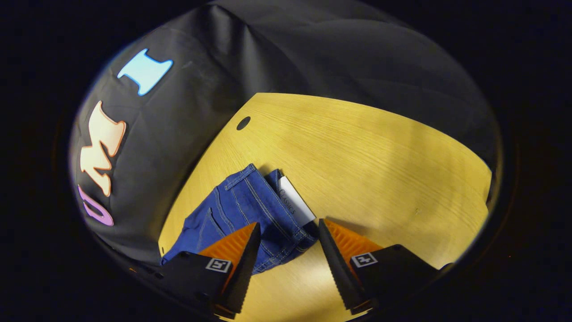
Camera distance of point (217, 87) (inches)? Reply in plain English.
The camera sees point (217, 87) at a depth of 15.7 inches.

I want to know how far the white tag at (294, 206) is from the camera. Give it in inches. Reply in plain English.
The white tag at (294, 206) has a depth from the camera of 6.4 inches.

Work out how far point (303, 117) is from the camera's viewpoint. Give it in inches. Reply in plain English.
The camera's distance to point (303, 117) comes out to 9.4 inches.

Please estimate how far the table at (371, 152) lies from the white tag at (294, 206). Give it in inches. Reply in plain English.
The distance separating the table at (371, 152) and the white tag at (294, 206) is roughly 4.5 inches.

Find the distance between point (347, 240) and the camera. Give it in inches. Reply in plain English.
From the viewpoint of this photo, point (347, 240) is 3.4 inches away.

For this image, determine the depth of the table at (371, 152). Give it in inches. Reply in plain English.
The distance between the lens and the table at (371, 152) is 5.7 inches.

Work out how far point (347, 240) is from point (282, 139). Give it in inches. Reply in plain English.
The segment joining point (347, 240) and point (282, 139) has a length of 7.8 inches.

